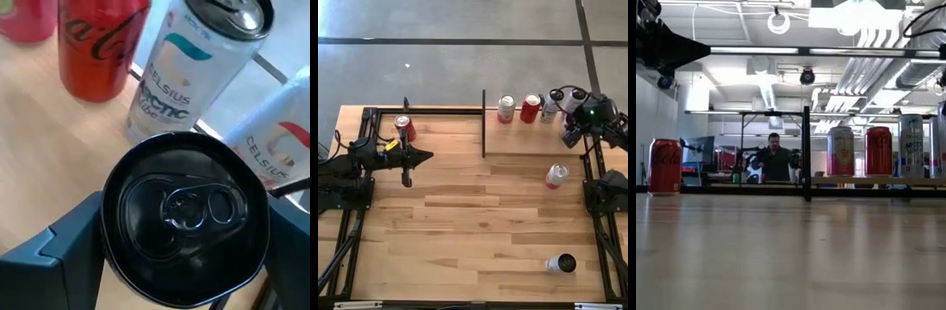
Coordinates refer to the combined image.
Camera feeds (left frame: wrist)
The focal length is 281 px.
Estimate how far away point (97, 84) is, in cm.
24.3
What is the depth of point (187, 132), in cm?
9.9
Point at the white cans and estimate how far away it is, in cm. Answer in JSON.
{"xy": [194, 64], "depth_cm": 15.3}
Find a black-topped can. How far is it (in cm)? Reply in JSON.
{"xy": [183, 219], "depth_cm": 9.0}
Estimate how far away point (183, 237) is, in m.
0.088
